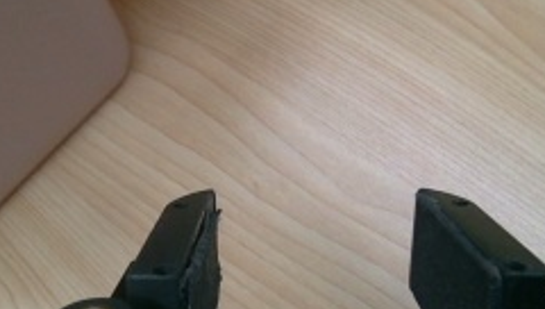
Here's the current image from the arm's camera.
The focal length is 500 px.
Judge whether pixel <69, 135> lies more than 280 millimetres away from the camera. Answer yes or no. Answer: no
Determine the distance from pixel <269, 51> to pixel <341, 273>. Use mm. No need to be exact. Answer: 104 millimetres
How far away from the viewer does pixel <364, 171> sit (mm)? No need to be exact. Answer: 197 millimetres
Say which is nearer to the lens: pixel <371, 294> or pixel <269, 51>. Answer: pixel <371, 294>
